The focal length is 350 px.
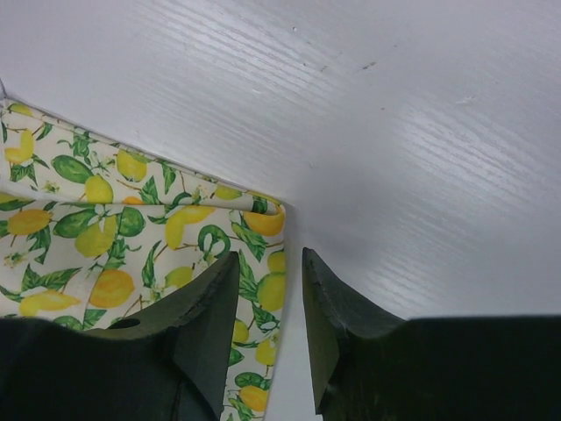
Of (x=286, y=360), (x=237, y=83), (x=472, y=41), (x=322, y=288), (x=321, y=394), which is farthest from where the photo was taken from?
(x=286, y=360)

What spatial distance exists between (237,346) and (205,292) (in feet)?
0.414

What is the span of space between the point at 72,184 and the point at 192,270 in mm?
94

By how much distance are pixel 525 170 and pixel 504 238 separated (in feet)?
0.102

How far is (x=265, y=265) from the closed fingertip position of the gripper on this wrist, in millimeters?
38

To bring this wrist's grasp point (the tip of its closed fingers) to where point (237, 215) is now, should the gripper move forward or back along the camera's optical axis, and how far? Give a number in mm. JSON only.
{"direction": "forward", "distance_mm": 33}

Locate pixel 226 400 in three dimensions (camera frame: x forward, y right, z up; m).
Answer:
(0.227, -0.037, -0.124)

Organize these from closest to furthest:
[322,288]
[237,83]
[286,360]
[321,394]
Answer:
[321,394] < [322,288] < [237,83] < [286,360]

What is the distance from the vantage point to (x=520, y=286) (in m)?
0.160

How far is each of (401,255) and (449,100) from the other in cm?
7.4

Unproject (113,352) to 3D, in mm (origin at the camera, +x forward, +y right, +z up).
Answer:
(44, -22, -18)

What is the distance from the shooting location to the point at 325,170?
0.546 ft

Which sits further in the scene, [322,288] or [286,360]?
[286,360]

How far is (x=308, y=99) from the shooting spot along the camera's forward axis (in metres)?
0.158

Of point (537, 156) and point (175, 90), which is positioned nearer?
point (537, 156)

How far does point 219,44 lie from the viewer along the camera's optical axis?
0.527ft

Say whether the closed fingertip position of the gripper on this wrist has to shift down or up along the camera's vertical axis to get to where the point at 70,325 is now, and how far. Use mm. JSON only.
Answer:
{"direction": "down", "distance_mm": 43}

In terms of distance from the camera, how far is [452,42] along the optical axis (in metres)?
0.137

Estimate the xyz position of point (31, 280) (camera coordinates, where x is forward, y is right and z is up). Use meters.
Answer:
(0.189, -0.138, -0.037)

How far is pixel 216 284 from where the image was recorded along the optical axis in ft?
0.335

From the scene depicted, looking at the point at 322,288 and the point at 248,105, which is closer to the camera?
the point at 322,288

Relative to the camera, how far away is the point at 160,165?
0.609ft

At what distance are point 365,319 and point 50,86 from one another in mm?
210

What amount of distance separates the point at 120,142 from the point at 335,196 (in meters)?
0.122

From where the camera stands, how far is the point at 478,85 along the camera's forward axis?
5.49 inches

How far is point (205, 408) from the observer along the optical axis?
3.32 inches

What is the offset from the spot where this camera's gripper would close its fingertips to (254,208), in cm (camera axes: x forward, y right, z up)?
(3.2, -0.9, 2.2)
